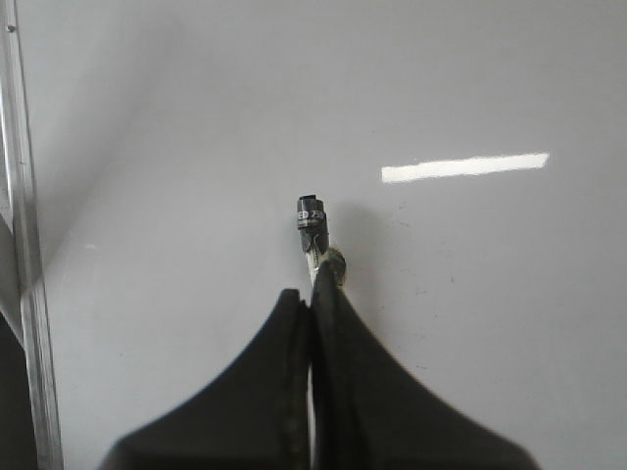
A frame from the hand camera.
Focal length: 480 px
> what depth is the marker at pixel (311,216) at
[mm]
330mm.
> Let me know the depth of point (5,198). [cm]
41.0cm.
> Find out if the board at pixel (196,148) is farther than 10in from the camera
Yes.
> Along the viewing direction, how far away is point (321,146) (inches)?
14.8in.
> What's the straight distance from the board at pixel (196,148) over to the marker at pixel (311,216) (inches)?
4.9in.
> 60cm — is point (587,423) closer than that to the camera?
Yes.
